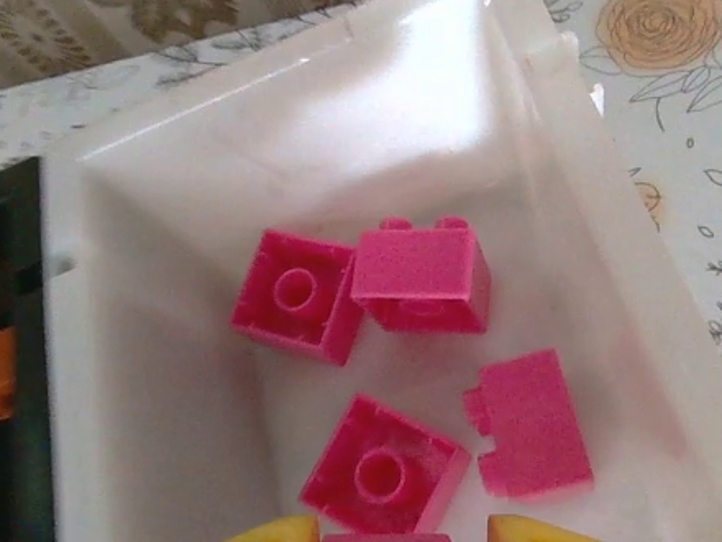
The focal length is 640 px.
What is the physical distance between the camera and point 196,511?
143 mm

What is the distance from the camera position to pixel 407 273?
0.546 ft

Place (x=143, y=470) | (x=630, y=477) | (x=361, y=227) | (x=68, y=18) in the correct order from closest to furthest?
(x=143, y=470) → (x=630, y=477) → (x=361, y=227) → (x=68, y=18)

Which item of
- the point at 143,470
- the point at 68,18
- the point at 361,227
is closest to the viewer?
the point at 143,470

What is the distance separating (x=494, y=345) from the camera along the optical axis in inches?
7.20

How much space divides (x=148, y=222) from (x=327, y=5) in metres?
0.155

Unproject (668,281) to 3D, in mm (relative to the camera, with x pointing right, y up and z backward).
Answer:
(50, -2, -101)

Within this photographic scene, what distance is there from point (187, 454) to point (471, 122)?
11.1 centimetres

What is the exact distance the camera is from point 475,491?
169mm

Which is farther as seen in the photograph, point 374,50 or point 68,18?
point 68,18

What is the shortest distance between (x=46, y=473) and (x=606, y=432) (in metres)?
0.132

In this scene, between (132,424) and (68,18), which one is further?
(68,18)

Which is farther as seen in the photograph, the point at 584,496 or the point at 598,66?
the point at 598,66

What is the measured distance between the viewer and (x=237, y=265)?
200 millimetres

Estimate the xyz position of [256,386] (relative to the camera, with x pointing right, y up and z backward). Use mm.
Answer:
(-32, -36, -199)

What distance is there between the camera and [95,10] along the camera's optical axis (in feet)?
0.941

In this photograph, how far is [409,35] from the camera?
0.478 feet

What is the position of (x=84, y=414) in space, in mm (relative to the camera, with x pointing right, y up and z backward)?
(-55, -29, -128)

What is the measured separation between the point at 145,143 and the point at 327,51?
0.158 ft

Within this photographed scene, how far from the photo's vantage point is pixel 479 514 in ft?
0.547

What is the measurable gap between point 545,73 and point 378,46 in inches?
1.59

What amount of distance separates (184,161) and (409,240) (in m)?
0.060

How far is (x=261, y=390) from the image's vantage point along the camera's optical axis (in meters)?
0.200
